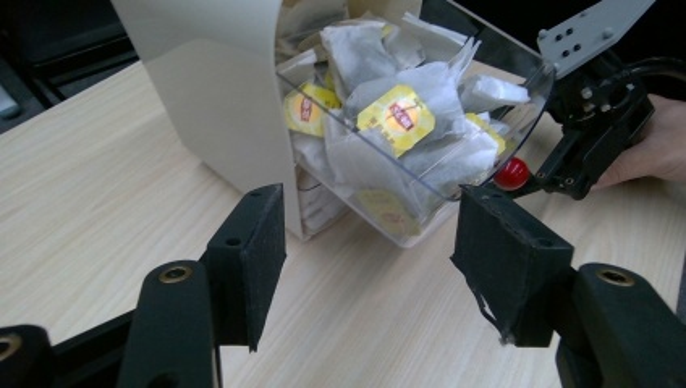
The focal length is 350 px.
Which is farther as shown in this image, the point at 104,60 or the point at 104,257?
the point at 104,60

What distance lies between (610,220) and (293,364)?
29.1 cm

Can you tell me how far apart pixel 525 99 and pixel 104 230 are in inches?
13.32

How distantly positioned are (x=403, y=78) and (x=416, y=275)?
16.0 centimetres

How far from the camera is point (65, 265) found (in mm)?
281

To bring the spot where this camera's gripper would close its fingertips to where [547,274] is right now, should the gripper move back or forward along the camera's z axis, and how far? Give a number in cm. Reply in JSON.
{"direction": "back", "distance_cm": 4.3}

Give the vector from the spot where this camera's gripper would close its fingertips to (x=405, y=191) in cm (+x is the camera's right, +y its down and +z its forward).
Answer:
(1.9, -0.9, 4.6)

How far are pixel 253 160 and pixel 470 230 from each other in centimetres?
17.4

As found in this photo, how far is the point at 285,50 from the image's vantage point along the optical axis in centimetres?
21.5

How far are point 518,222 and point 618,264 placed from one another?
27.4cm

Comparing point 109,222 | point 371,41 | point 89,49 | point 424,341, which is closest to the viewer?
point 371,41

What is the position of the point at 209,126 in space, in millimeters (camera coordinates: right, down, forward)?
(-96, -49, 252)

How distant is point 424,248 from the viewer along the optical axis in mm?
291

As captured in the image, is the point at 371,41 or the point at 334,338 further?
the point at 334,338

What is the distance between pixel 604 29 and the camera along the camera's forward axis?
0.752 ft

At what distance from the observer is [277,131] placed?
0.19 metres

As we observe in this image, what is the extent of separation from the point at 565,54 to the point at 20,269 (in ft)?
1.46

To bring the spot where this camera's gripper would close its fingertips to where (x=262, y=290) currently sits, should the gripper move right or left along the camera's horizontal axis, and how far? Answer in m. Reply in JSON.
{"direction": "left", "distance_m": 0.028}

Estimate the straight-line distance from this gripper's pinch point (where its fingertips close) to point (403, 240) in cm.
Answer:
7.5

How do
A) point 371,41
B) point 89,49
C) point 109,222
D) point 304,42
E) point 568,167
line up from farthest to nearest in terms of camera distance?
point 89,49, point 109,222, point 568,167, point 304,42, point 371,41

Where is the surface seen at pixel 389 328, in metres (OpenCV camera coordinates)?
(0.033, 0.097, 0.251)

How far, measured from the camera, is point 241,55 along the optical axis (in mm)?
161

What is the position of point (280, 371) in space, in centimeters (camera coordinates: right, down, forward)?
(-4.2, 11.8, 23.4)

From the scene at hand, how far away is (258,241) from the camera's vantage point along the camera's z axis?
0.257 ft

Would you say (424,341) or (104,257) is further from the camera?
(104,257)

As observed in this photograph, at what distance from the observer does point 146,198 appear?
1.053ft

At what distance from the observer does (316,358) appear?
0.785 ft
